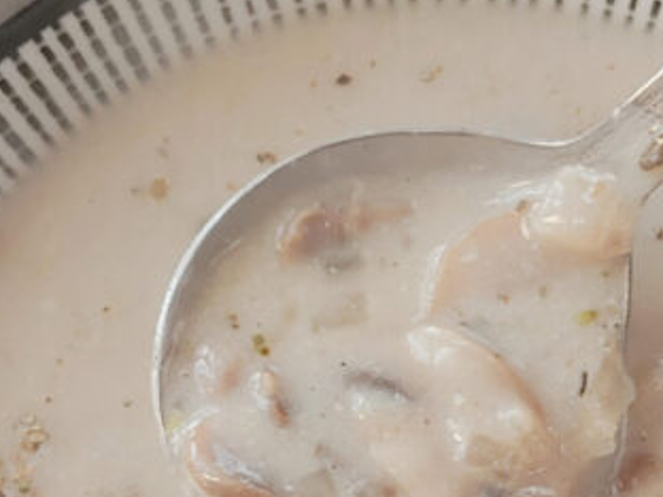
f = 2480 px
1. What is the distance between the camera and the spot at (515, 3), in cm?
Close to 28 centimetres.
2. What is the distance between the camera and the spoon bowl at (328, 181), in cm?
Close to 27 centimetres.
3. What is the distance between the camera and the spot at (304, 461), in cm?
Close to 27 centimetres.
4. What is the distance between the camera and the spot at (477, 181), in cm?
Close to 27 centimetres.
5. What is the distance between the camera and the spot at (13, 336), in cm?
Close to 28 centimetres.
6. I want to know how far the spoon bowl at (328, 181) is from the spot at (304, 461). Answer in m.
~0.03 metres
